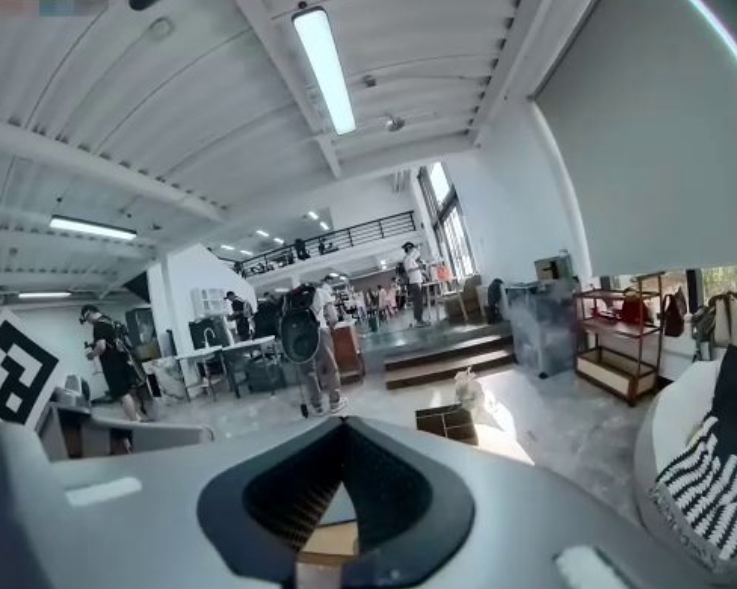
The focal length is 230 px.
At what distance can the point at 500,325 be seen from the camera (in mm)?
2621

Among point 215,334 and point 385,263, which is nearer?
point 215,334

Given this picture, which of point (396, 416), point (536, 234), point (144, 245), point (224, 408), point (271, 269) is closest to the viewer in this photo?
point (396, 416)

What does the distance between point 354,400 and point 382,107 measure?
9.579ft

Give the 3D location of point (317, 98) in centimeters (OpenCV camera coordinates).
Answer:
(-38.8, -168.4, 158.5)

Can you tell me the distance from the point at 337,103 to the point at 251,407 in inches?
126.07

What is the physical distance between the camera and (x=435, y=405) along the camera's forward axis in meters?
1.72

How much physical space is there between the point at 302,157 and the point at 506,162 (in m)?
2.27

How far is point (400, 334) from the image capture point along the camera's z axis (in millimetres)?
3511

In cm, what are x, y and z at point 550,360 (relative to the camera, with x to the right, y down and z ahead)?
(151.4, 51.8, 159.7)

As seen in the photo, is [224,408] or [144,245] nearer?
[224,408]

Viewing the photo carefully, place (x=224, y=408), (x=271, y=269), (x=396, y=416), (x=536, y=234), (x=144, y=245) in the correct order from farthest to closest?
(x=271, y=269)
(x=144, y=245)
(x=224, y=408)
(x=536, y=234)
(x=396, y=416)

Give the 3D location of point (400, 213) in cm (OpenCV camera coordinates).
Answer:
(68.5, -167.0, 460.1)

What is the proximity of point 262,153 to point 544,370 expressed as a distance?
11.037ft

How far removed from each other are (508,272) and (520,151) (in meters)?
1.45

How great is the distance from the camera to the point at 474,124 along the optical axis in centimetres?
226.6

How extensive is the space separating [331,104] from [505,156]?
1.88m

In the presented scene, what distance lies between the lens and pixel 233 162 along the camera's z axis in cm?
200.7

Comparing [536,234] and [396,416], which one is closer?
[396,416]

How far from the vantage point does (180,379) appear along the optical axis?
9.501ft

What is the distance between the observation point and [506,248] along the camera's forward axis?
2.65m

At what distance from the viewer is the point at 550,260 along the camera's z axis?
1.83 meters

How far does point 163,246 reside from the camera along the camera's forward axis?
2.95m
